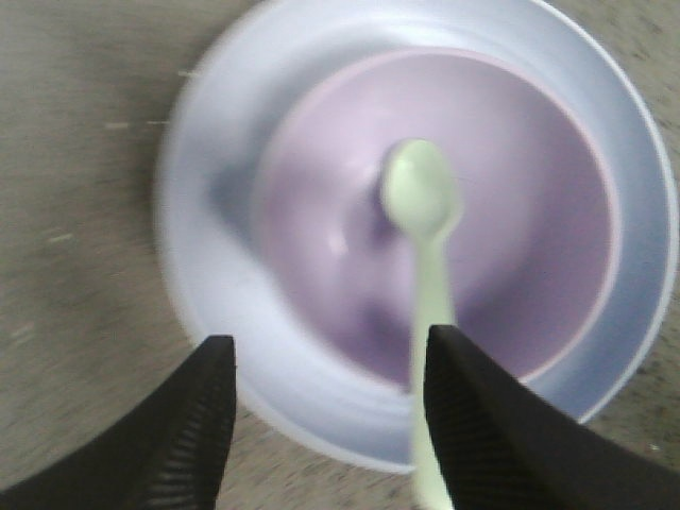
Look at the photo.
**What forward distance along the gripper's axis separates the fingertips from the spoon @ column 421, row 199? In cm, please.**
12.9 cm

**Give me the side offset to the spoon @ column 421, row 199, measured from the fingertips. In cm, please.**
right: 4.5 cm

